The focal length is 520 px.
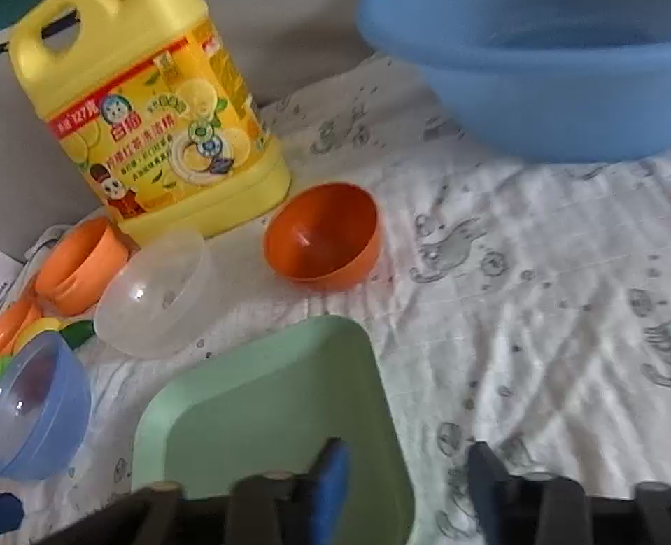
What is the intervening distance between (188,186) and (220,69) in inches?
3.41

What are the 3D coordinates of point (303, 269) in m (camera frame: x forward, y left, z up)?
(0.293, 0.018, 0.002)

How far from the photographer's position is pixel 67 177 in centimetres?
55.9

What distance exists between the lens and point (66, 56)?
301mm

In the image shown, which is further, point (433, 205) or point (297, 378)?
point (433, 205)

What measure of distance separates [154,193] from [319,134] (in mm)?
134

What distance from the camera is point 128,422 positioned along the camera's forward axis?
28.9 cm

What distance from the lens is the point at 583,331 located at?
8.02 inches

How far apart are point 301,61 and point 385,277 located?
0.263 metres

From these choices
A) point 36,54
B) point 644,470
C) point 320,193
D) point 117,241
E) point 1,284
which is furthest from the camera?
point 1,284

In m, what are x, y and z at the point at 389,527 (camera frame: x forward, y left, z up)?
(0.181, -0.019, -0.097)

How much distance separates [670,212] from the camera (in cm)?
22.4

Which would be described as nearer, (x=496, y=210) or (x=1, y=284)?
(x=496, y=210)

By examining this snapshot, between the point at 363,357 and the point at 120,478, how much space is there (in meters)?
0.157

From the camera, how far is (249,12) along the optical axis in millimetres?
438

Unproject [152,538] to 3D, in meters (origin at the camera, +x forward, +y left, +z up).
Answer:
(0.069, 0.029, -0.039)

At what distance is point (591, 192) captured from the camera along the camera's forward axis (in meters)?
0.256

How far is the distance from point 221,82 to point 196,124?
0.032m

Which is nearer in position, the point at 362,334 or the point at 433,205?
the point at 362,334

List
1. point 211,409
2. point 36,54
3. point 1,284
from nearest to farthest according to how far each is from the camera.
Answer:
point 211,409 → point 36,54 → point 1,284

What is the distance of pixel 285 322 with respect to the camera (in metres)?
0.288

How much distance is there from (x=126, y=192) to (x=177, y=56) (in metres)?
0.117

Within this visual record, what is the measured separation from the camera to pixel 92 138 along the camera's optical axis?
0.342 meters
